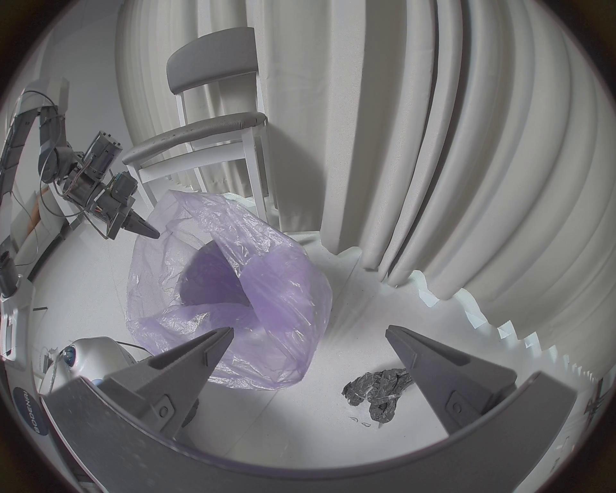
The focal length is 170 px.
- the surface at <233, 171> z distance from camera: 754 mm
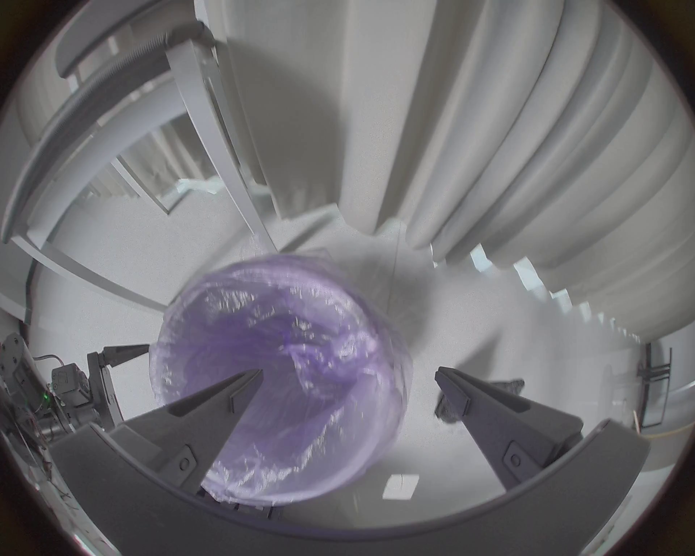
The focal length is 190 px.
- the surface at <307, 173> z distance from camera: 355 mm
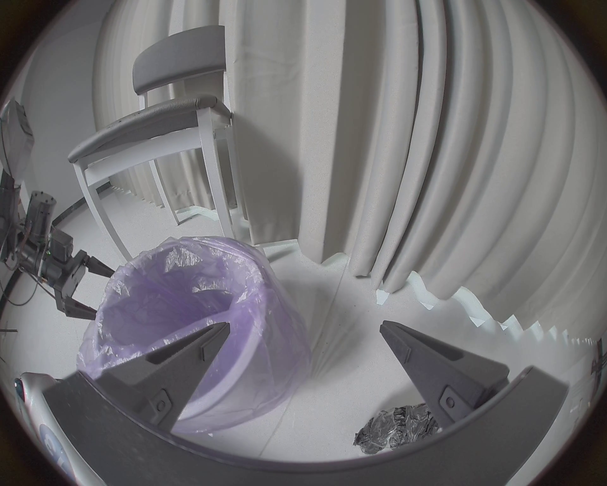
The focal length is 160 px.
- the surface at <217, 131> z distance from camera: 481 mm
